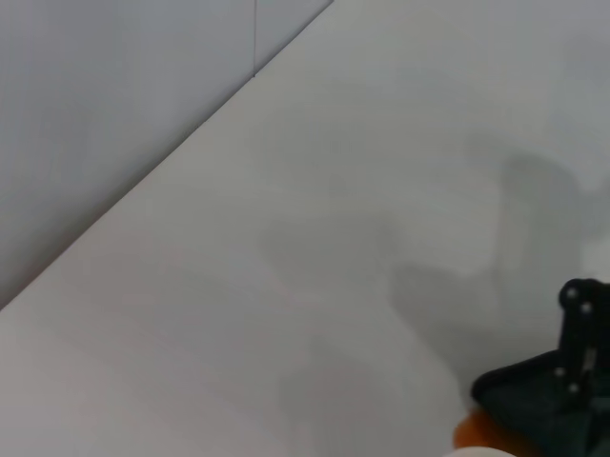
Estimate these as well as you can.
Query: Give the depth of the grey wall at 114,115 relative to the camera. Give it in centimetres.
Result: 40.2 centimetres
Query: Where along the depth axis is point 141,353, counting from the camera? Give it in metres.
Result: 0.361 metres
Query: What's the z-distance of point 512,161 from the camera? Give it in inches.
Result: 19.9 inches
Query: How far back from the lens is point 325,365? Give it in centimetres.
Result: 36.7 centimetres
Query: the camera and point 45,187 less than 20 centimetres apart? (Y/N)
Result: N
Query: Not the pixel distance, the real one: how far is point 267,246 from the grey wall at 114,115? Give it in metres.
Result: 0.139 metres
